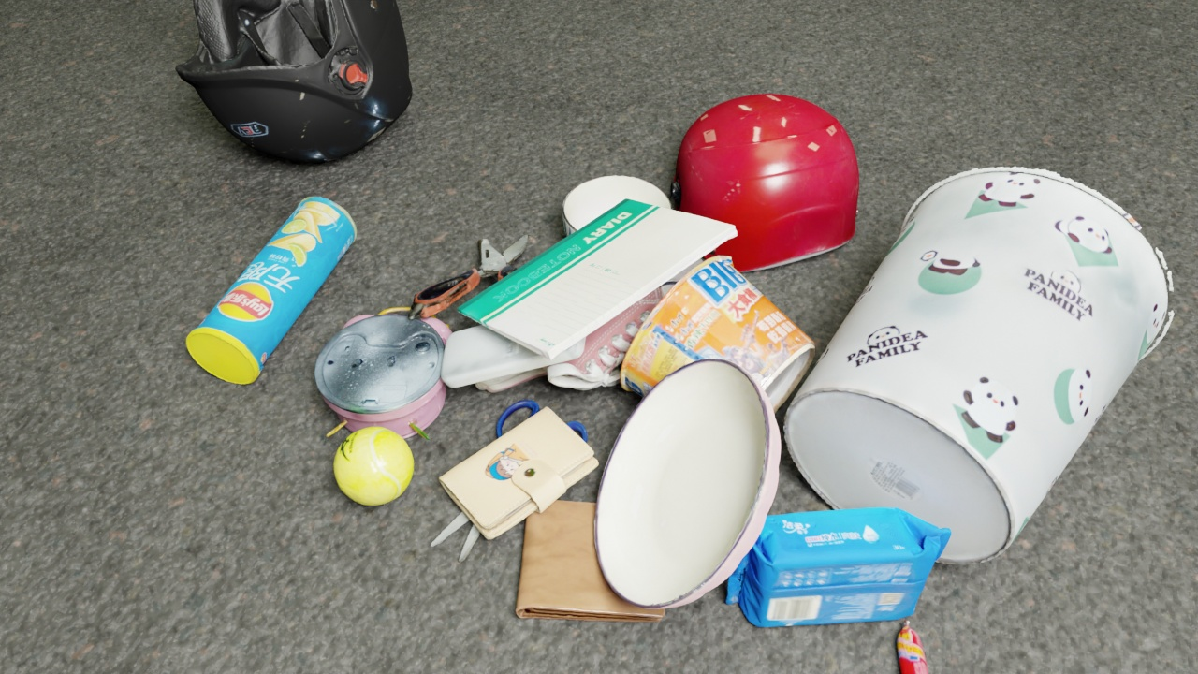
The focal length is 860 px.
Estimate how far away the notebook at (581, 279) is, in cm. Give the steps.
Edges: (458, 309), (737, 232)
Physical size parallel to the image plane ≈ 25.2 cm
Apparent size = √((737 - 458)² + (309 - 232)²) = 289 px
Distance from the camera = focal length · physical size / apparent size = 860 · 25.2 / 289 = 75.0 cm
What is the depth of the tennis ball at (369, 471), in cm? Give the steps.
Edges: (333, 466), (414, 466)
Physical size parallel to the image plane ≈ 6.8 cm
Apparent size = 414 - 333 = 81 px
Distance from the camera = focal length · physical size / apparent size = 860 · 6.8 / 81 = 72.2 cm
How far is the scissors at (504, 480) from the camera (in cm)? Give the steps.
Edges: (431, 546), (578, 422)
Physical size parallel to the image plane ≈ 16.6 cm
Apparent size = √((578 - 431)² + (546 - 422)²) = 192 px
Distance from the camera = focal length · physical size / apparent size = 860 · 16.6 / 192 = 74.4 cm
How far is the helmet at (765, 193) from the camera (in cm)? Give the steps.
Edges: (671, 186), (859, 184)
Physical size parallel to the image plane ≈ 20.8 cm
Apparent size = √((859 - 671)² + (186 - 184)²) = 188 px
Distance from the camera = focal length · physical size / apparent size = 860 · 20.8 / 188 = 95.1 cm
